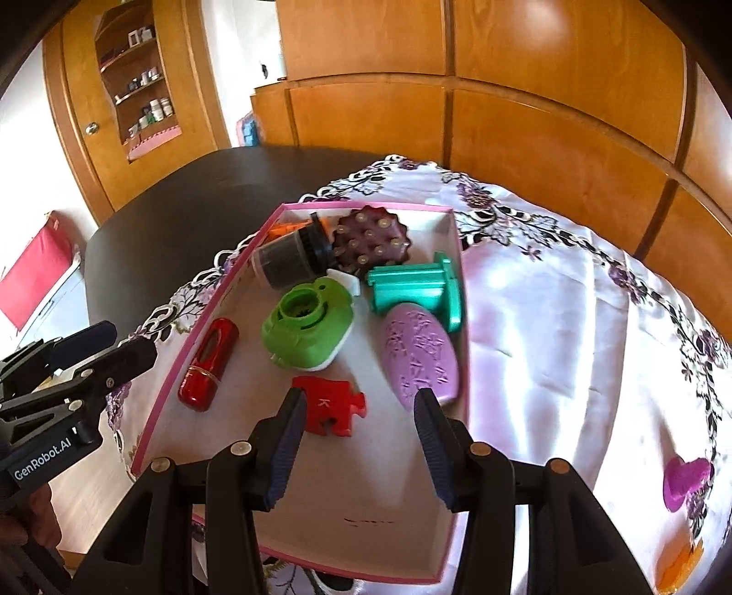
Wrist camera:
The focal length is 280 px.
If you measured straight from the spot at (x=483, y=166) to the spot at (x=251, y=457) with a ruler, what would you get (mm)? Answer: 489 mm
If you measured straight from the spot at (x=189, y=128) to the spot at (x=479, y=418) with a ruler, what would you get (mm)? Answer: 1975 mm
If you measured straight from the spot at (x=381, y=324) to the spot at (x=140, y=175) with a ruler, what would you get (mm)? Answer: 1806 mm
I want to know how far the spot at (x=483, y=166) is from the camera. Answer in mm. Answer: 383 mm
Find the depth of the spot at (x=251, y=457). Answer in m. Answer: 0.072 m
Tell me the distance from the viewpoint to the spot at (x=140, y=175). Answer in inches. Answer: 43.8 in
